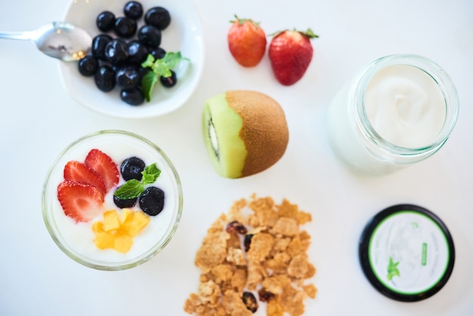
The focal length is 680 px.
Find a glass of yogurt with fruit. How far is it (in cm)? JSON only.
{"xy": [112, 199], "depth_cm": 39.5}
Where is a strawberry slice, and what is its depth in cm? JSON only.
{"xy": [80, 200], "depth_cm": 39.0}
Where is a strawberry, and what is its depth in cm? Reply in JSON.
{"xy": [291, 54], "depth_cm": 43.4}
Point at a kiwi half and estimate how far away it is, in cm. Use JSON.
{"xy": [244, 132], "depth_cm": 40.7}
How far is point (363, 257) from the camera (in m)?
0.447
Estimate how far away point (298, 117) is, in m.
0.453
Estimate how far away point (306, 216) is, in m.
0.448
